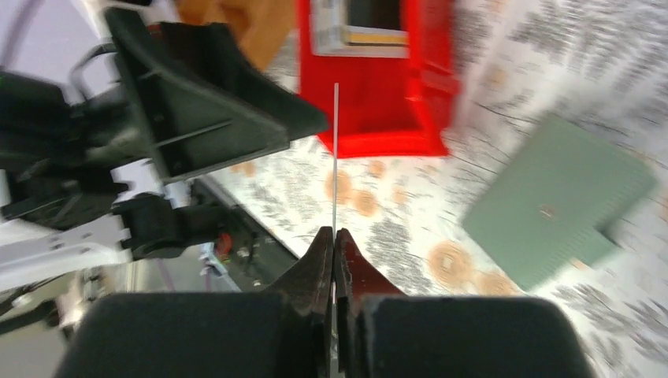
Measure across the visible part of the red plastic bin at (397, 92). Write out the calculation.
True span ≈ 12.9 cm
Opposite edges: (300, 79), (456, 75)
Span in pixels = sqrt((456 - 300)^2 + (79 - 75)^2) = 156 px
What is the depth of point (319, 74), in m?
0.309
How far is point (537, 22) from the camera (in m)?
0.244
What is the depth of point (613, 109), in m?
0.220
